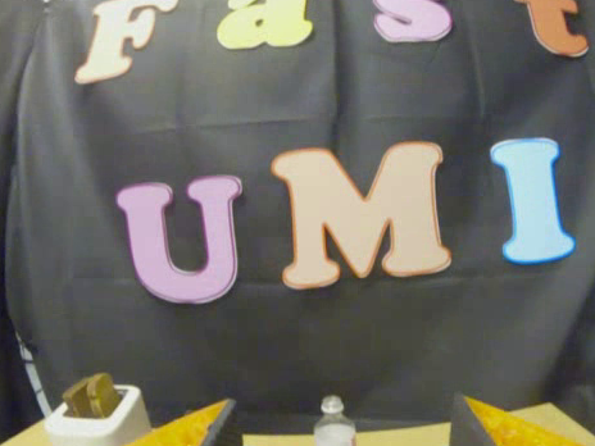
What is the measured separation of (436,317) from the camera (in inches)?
33.68

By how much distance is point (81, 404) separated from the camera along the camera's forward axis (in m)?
0.563

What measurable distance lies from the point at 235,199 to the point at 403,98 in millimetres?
464

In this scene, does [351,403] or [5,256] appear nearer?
[351,403]

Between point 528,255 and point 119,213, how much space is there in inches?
37.83

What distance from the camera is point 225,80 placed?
95.7 cm

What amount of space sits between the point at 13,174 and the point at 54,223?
27.0 centimetres

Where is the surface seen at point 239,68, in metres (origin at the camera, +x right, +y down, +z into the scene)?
(-0.149, -0.430, 0.954)

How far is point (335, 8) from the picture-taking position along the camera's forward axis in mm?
938

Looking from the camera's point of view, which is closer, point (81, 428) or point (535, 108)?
point (81, 428)

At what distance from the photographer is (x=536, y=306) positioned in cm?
81.4

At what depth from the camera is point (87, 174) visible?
97.1 cm

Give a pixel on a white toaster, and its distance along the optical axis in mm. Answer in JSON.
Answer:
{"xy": [96, 431], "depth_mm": 495}

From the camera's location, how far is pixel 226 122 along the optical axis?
37.13 inches

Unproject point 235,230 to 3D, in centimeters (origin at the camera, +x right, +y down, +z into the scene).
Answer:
(-13.8, 1.7, 92.1)

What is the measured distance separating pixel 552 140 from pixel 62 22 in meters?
1.448

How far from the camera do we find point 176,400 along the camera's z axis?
912mm

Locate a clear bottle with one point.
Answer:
[336, 445]
